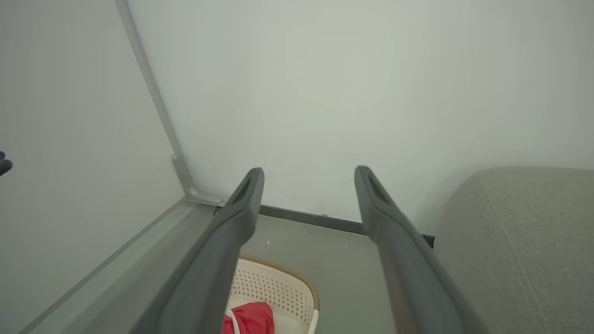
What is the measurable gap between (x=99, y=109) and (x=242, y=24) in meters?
0.434

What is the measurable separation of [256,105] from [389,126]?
1.117 ft

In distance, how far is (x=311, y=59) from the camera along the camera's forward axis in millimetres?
500

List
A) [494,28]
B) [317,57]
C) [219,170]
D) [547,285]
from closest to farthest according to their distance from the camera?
[547,285]
[494,28]
[317,57]
[219,170]

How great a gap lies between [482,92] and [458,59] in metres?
0.077

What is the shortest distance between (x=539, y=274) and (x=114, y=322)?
84.5cm

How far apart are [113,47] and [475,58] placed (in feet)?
2.761

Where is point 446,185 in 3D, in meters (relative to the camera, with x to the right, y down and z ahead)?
(0.348, 0.046, 0.535)

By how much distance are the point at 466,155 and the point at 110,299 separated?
971 millimetres

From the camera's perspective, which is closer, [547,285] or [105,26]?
[547,285]

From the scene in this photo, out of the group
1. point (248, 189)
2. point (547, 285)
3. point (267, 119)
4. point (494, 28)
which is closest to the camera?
point (248, 189)

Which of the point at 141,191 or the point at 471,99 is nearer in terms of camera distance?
the point at 471,99

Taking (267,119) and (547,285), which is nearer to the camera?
(547,285)

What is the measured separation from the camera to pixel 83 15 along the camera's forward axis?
52.1 centimetres

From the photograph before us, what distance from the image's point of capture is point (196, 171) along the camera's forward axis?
2.824 feet

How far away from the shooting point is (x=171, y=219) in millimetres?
833

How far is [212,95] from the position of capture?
65.7cm

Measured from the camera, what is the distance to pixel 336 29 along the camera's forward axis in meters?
0.450

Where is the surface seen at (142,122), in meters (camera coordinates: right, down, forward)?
(-0.474, -0.133, 0.688)

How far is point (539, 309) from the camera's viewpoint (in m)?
0.211

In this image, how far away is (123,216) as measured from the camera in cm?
65.9

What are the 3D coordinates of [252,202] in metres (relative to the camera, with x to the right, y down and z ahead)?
(-0.017, 0.014, 0.088)

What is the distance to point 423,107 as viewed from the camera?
0.464 m
